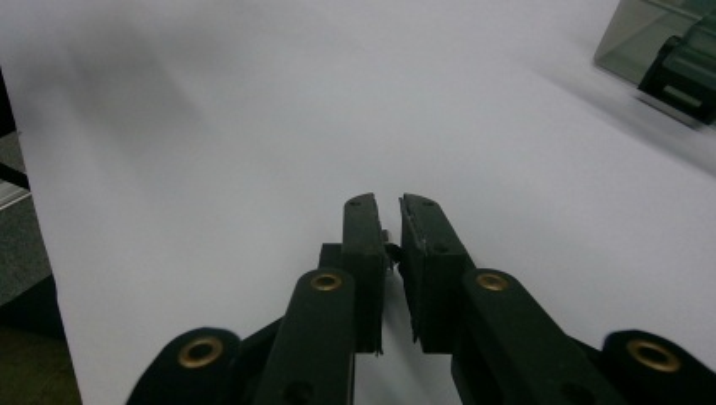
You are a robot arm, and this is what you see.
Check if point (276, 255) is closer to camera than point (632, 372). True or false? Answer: False
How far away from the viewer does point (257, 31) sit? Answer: 20.4 centimetres from the camera.
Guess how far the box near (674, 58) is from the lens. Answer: I'd estimate 12.4 centimetres.
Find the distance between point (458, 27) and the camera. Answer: 18.6 centimetres from the camera.
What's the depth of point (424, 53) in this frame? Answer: Approximately 17.8 centimetres.
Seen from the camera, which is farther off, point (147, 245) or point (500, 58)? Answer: It would be point (500, 58).
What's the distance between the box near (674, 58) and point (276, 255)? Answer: I'd say 15.2 centimetres.
